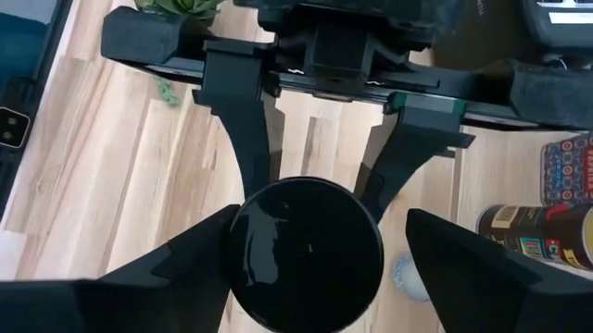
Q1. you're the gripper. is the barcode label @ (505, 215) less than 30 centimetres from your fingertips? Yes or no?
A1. Yes

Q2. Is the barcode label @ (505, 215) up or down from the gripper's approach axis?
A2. Down

